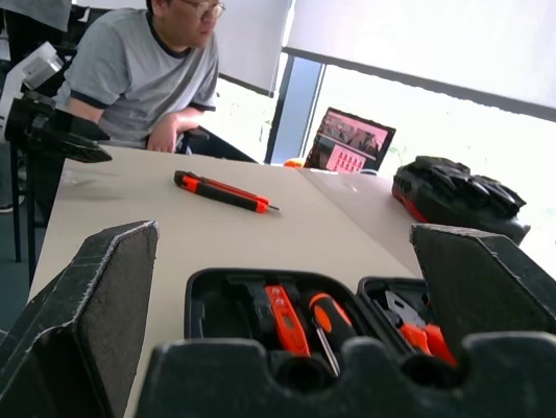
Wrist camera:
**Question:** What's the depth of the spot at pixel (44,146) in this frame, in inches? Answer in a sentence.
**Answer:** The picture puts the spot at pixel (44,146) at a depth of 17.3 inches.

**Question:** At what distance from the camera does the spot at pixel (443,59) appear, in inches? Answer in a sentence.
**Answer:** By my estimate, the spot at pixel (443,59) is 35.1 inches from the camera.

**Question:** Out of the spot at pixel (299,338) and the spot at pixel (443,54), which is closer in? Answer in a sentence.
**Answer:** Of the spot at pixel (299,338) and the spot at pixel (443,54), the camera is closer to the spot at pixel (299,338).

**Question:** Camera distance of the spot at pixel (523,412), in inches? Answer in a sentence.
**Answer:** Relative to the camera, the spot at pixel (523,412) sits at a depth of 1.7 inches.

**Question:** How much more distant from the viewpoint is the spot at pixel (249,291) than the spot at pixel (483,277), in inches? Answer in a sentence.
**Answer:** The front-to-back separation from the spot at pixel (483,277) back to the spot at pixel (249,291) is 9.5 inches.

